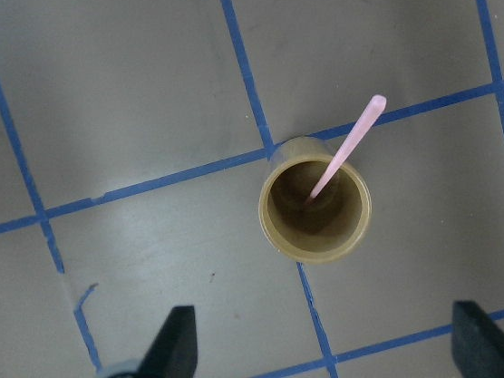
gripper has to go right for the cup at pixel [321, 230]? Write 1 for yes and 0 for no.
1
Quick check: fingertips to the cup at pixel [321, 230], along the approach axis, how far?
205 millimeters
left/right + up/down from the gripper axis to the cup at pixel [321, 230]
15 millimeters to the right, then 26 millimeters down
